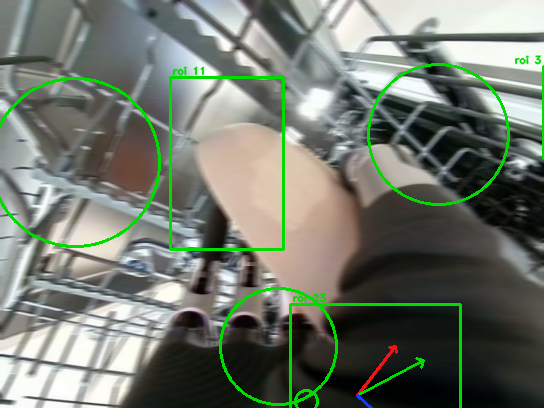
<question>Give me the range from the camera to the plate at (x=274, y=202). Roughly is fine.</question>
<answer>8 centimetres from the camera.</answer>
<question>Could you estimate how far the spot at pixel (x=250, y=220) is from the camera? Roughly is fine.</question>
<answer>Somewhere near 8 centimetres.</answer>
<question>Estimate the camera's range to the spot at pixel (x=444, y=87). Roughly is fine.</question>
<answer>19 centimetres or so.</answer>
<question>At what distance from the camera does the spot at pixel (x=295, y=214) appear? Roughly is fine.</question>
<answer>Somewhere near 8 centimetres.</answer>
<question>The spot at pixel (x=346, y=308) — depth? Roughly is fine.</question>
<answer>Somewhere near 5 centimetres.</answer>
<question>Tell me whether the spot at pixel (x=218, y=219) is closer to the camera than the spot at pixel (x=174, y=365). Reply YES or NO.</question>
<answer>NO</answer>
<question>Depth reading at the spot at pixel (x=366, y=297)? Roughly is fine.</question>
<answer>Estimated at 5 centimetres.</answer>
